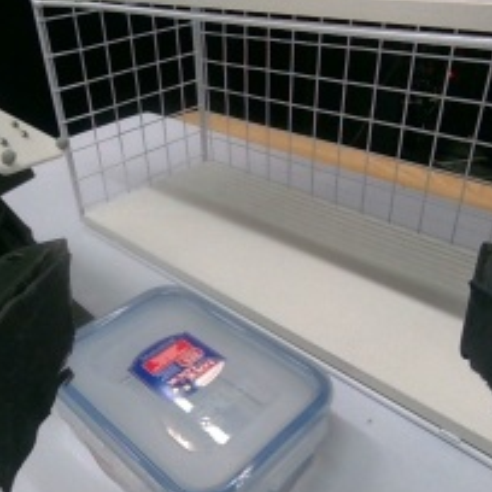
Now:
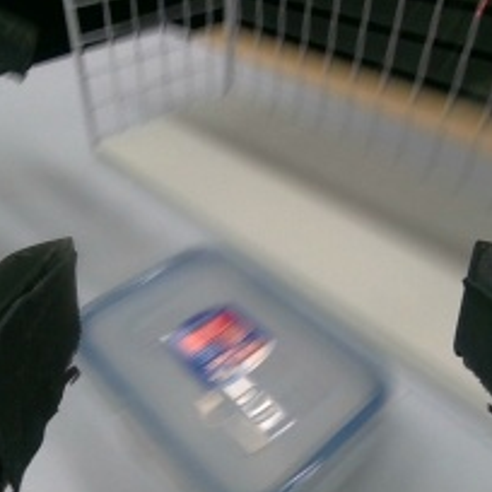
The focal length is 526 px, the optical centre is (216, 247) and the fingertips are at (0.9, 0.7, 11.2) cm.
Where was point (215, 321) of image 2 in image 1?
[173, 347]
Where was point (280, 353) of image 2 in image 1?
[230, 370]
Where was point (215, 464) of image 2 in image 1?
[173, 464]
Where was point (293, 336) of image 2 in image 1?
[243, 354]
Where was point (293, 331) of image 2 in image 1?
[243, 351]
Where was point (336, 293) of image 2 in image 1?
[290, 324]
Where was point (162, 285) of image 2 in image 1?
[127, 321]
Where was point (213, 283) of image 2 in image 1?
[172, 317]
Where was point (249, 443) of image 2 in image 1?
[204, 443]
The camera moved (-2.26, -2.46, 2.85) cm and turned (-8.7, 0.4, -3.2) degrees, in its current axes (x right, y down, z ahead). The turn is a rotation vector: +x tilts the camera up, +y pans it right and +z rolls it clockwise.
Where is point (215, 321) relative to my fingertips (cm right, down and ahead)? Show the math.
In image 1: (173, 347)
Lens distortion: small
With the camera's turn undone = (173, 347) rotated by (8.7, -0.4, 3.2) degrees = (167, 263)
Parallax in y = 263 - 321 = -58 px
Pixels from centre = 263 - 247 = 16 px
Depth = (focal length * move down - pixels from centre * move ahead) / parallax = (526 * (-2.46) - 16 * 2.85) / (-58) = (-1293.96 - 45.6) / (-58) = -1339.56 / (-58) = 23.1 cm
Right of the camera = (x - centre x) * depth / focal length = (215 - 216) * 23.1 / 526 = 0.0 cm
Down from the camera = (y - centre y) * depth / focal length = (321 - 247) * 23.1 / 526 = 3.2 cm
From the fingertips = (right, down, depth) - fingertips = (0.0, 3.2, 23.1) - (0.9, 0.7, 11.2) = (-0.9, 2.5, 11.9) cm
If I closed now, would that point be between the fingertips? no
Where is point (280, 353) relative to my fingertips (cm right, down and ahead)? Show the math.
In image 1: (230, 370)
Lens distortion: small
With the camera's turn undone = (230, 370) rotated by (8.7, -0.4, 3.2) degrees = (222, 289)
Parallax in y = 289 - 353 = -64 px
Pixels from centre = 289 - 247 = 42 px
Depth = (focal length * move down - pixels from centre * move ahead) / parallax = (526 * (-2.46) - 42 * 2.85) / (-64) = (-1293.96 - 119.7) / (-64) = -1413.66 / (-64) = 22.1 cm
Right of the camera = (x - centre x) * depth / focal length = (280 - 216) * 22.1 / 526 = 2.7 cm
Down from the camera = (y - centre y) * depth / focal length = (353 - 247) * 22.1 / 526 = 4.5 cm
From the fingertips = (right, down, depth) - fingertips = (2.7, 4.5, 22.1) - (0.9, 0.7, 11.2) = (1.8, 3.8, 10.9) cm
If I closed now, would that point be between the fingertips? no
